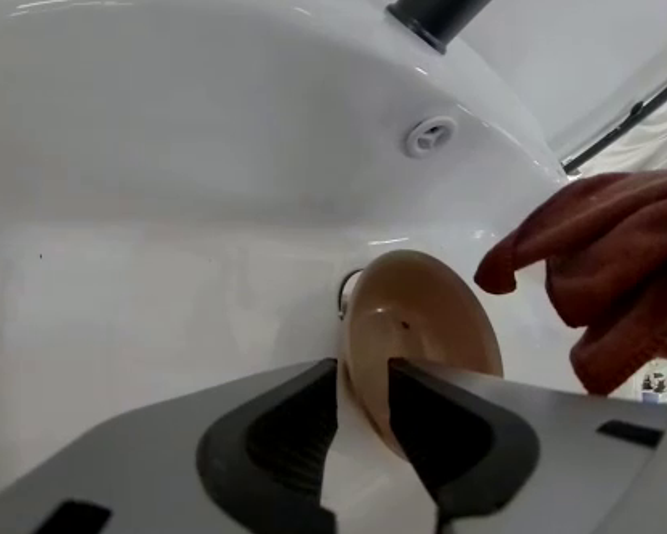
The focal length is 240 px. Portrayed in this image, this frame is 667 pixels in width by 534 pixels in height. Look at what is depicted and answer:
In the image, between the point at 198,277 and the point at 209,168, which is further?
the point at 198,277

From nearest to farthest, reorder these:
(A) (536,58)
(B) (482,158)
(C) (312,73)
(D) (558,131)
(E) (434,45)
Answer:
(C) (312,73), (E) (434,45), (B) (482,158), (A) (536,58), (D) (558,131)

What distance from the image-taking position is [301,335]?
5.69 inches

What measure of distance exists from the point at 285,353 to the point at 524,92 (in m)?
0.437

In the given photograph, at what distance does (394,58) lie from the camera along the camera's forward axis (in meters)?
0.082

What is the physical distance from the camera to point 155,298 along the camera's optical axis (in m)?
0.113

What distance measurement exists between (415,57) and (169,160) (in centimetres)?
12.7

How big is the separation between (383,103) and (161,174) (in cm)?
10.8

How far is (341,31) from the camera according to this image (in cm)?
6.8

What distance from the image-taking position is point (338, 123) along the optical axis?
101 mm

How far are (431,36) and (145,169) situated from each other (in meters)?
0.165

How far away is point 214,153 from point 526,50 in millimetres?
366

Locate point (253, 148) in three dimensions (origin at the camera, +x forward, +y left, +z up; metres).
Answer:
(0.101, 0.037, 0.053)

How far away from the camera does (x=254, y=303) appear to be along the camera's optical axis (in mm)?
138

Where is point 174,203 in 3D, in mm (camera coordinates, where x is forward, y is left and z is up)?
(112, 83, 31)

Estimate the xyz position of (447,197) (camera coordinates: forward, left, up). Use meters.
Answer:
(0.187, -0.097, 0.059)

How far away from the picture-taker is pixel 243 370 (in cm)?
12.5

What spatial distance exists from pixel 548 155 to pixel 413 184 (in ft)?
0.913

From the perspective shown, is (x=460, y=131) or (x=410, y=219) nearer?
(x=460, y=131)

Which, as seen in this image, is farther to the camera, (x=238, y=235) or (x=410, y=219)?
(x=410, y=219)

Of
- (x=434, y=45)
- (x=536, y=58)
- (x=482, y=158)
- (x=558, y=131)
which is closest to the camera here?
(x=434, y=45)

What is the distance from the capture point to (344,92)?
0.087 m

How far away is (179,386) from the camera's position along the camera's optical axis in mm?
108
